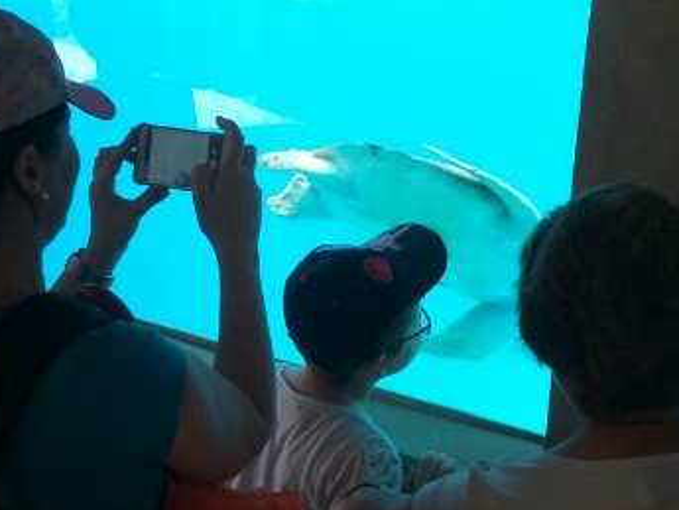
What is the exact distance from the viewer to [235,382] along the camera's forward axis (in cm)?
136

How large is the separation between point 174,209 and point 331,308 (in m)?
3.79

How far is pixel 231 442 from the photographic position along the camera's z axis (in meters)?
1.29

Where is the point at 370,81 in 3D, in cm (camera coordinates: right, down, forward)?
(14, -80, 506)

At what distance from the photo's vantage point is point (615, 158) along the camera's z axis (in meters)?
1.89

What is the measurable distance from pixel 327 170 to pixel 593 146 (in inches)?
49.8

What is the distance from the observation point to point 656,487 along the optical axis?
1.20m

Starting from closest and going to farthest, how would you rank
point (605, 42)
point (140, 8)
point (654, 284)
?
point (654, 284), point (605, 42), point (140, 8)

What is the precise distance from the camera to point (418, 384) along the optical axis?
10.4ft

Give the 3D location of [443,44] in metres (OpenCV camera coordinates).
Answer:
(0.45, -0.92, 4.83)

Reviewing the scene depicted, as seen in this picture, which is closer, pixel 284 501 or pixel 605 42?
pixel 284 501

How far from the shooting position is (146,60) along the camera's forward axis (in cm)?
451

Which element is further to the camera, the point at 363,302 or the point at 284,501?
the point at 363,302

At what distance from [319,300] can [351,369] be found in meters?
0.15

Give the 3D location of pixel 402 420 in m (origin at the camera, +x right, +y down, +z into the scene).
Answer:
(0.15, 0.40, 2.62)

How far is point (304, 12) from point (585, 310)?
3.63 meters

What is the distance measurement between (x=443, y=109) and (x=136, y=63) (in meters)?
1.43

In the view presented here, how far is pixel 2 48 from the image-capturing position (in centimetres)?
129

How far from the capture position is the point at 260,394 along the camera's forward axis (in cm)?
136

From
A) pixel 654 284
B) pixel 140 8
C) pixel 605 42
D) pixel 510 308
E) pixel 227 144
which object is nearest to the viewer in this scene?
pixel 654 284

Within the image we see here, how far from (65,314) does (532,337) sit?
55 centimetres

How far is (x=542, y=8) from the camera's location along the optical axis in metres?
4.17

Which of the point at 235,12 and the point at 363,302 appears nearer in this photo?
the point at 363,302
